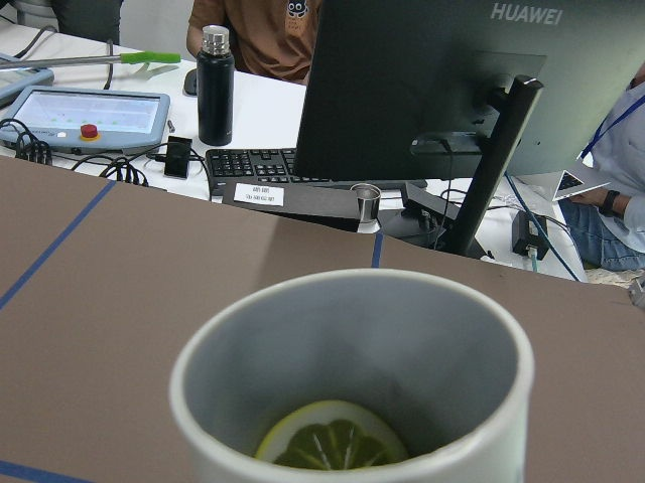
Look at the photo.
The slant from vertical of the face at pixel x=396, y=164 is 4 deg.
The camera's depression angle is 42 deg.
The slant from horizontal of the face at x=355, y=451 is 15 deg.
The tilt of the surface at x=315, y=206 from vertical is 89 deg.
